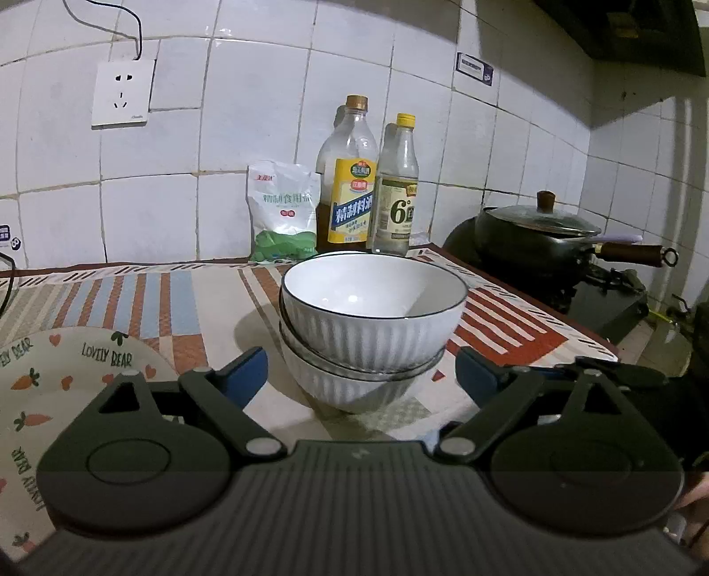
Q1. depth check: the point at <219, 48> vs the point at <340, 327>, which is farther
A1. point at <219, 48>

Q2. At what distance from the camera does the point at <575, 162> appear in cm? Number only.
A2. 92.0

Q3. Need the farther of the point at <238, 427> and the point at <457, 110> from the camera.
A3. point at <457, 110>

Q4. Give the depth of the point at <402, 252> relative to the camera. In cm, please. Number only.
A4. 57.4

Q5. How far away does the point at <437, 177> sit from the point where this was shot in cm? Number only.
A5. 64.3

